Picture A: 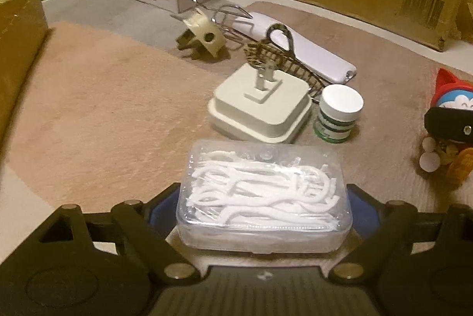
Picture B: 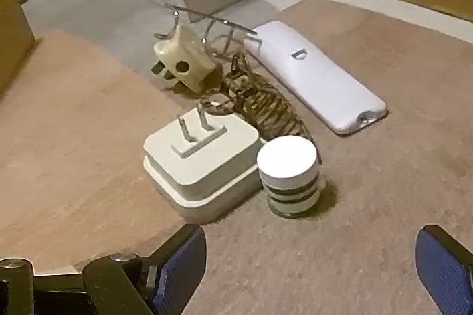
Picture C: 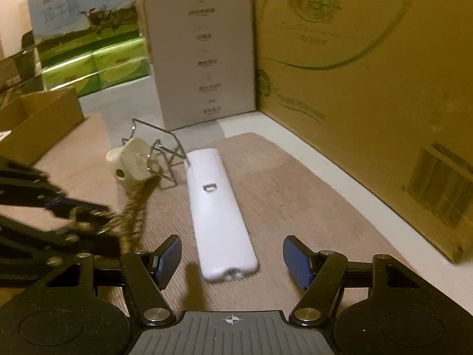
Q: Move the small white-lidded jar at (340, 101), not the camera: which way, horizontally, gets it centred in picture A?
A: Left
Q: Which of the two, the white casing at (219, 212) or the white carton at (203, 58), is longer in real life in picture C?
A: The white carton
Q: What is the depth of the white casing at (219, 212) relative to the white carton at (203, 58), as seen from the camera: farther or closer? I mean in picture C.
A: Closer
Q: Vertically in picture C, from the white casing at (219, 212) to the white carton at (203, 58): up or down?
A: Up
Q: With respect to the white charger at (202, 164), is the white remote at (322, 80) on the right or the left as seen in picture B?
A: Right
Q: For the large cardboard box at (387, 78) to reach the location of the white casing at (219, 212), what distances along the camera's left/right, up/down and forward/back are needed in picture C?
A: Left by 12.7 cm; down by 10.1 cm; forward by 4.1 cm
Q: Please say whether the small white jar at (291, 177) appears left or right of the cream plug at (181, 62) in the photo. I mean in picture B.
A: Right
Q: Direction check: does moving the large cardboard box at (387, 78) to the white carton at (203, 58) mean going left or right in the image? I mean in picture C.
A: Left
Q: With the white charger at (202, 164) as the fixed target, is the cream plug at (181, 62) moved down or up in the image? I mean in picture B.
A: Down
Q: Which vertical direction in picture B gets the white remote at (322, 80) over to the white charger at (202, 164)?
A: Down
